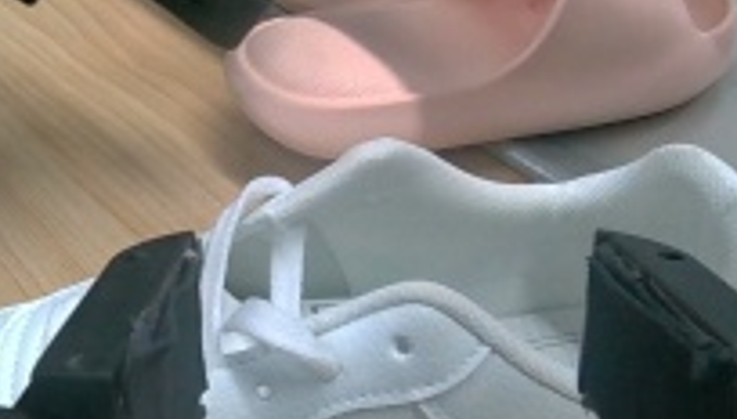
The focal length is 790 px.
Distance of point x=399, y=395 from the lens? -> It's roughly 16.3 centimeters from the lens.
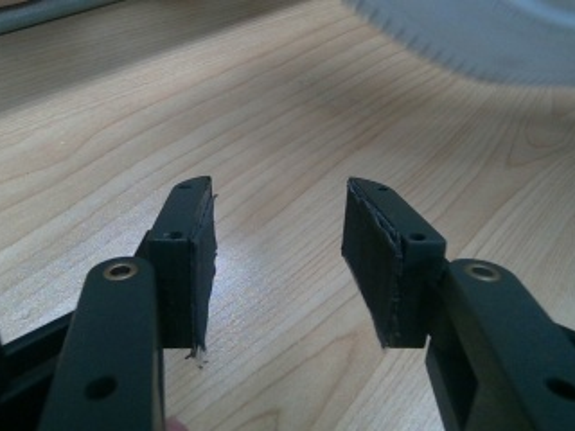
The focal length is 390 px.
Distance of point x=259, y=31 from the lens? -> It's roughly 22.1 centimeters from the lens.
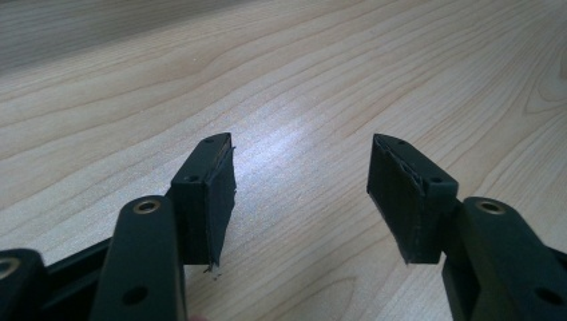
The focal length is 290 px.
Distance of point x=496, y=80 from the lens? -> It's roughly 20.9 centimeters from the lens.
